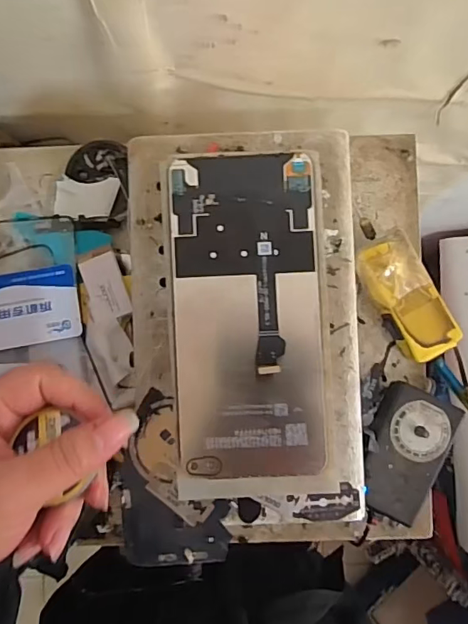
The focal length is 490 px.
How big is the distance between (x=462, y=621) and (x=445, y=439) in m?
0.820

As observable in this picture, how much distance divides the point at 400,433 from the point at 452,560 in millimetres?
856

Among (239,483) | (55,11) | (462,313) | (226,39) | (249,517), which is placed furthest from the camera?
(462,313)

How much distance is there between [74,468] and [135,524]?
3.46 inches

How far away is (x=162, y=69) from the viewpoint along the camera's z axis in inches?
15.52

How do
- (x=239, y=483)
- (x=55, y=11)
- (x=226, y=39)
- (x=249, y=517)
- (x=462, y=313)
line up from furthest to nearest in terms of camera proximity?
(x=462, y=313)
(x=226, y=39)
(x=55, y=11)
(x=249, y=517)
(x=239, y=483)

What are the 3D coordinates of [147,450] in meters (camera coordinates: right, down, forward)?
(-0.052, 0.084, 0.289)

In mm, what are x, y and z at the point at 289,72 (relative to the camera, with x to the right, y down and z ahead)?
(44, -189, 402)

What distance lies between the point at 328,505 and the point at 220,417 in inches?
4.02

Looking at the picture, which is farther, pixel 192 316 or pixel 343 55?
pixel 343 55

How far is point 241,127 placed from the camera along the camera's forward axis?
0.494 meters

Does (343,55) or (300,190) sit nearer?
(300,190)

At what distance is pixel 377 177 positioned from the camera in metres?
0.382

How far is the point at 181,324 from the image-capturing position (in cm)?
24.1

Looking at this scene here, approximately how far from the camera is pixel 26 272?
1.155 ft

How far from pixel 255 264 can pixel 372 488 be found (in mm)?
190

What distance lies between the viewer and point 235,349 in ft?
0.782

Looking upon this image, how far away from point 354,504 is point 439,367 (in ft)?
0.427

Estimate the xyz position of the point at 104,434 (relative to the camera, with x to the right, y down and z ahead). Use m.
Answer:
(-0.061, 0.058, 0.226)

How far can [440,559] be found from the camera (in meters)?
1.015

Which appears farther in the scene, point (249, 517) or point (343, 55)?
point (343, 55)

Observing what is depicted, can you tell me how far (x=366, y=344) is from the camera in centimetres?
36.9

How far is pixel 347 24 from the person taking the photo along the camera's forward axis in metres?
0.356
